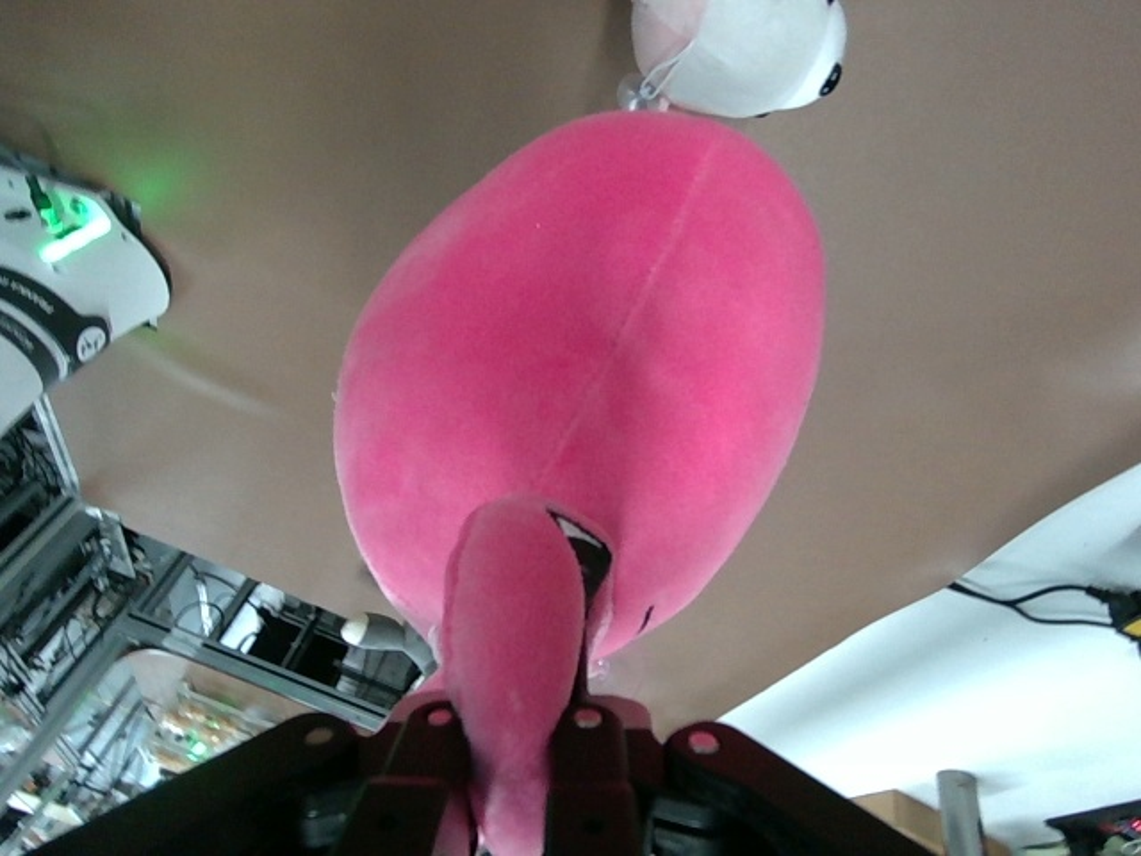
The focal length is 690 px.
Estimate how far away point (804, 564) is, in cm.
85.6
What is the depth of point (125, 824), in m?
0.092
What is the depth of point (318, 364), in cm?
82.3
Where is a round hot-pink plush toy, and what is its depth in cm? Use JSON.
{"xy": [589, 346], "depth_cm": 18.4}
